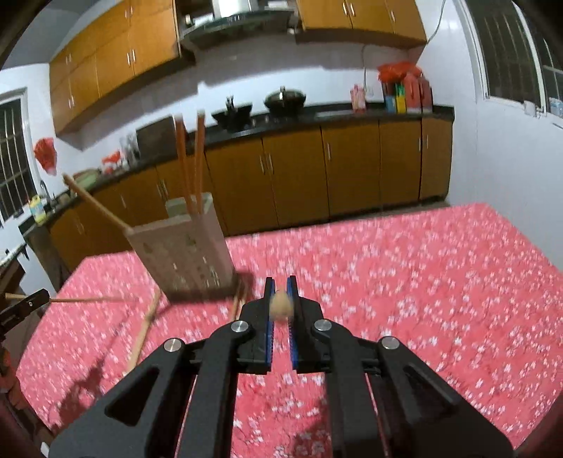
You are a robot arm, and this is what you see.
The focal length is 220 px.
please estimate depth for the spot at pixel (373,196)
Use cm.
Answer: 151.4 centimetres
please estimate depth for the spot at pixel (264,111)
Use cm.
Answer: 166.8 centimetres
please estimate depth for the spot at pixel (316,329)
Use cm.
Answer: 7.4 centimetres
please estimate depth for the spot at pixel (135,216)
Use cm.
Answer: 146.1 centimetres
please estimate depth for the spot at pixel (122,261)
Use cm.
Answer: 44.5 centimetres
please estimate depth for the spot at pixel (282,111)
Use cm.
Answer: 140.5 centimetres
